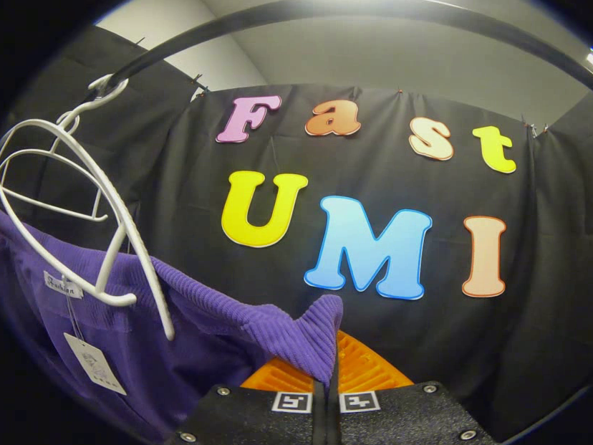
[request] Hey, which is nearer the camera, the purple garment at pixel <188, 320> or the point at <259, 142>?
[reply] The purple garment at pixel <188, 320>
[request] What's the distance to the point at <328, 117> from the camera position? Give it in mm.
[reply] 842mm
[request] How far does the point at <209, 320> lie from the point of view of this shot? Give it in mm.
[reply] 147mm
[request] Work out how far the point at <434, 321> is from the camera's viewpoint. Give it in mm.
[reply] 526mm
[request] Give an estimate of the distance between the purple garment at pixel <188, 320> and the point at <359, 315>. Give it in mm.
[reply] 537mm
[request] In this picture, how far from the camera is the point at <359, 315>? Give it in mm.
[reply] 580mm
[request] Where along the depth axis is the point at <514, 145>, counting from the camera? Give it in mm.
[reply] 597mm
[request] how far apart the point at <514, 145> and the point at <434, 321>
Give it in mm.
[reply] 902mm
